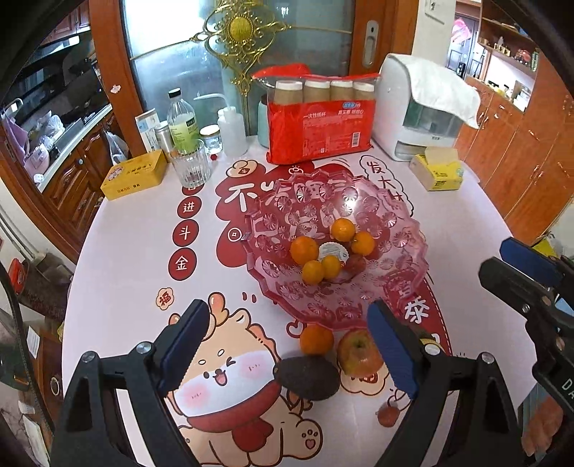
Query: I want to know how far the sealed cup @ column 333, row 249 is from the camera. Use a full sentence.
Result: Judging by eye, the sealed cup @ column 333, row 249 is 36 centimeters from the camera.
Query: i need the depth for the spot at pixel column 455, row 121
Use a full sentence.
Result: The camera's distance to the spot at pixel column 455, row 121 comes out to 41 centimeters.
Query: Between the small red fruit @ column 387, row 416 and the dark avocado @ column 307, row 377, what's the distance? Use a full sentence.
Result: The distance separating the small red fruit @ column 387, row 416 and the dark avocado @ column 307, row 377 is roughly 13 centimeters.
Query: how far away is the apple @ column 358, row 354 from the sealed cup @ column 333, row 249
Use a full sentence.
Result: Between the sealed cup @ column 333, row 249 and the apple @ column 358, row 354, the distance is 18 centimeters.
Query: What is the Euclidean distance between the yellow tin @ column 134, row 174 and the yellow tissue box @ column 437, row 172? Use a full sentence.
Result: The real-world distance between the yellow tin @ column 134, row 174 and the yellow tissue box @ column 437, row 172 is approximately 75 centimeters.
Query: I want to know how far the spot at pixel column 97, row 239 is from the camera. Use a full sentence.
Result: Judging by eye, the spot at pixel column 97, row 239 is 38 centimeters from the camera.
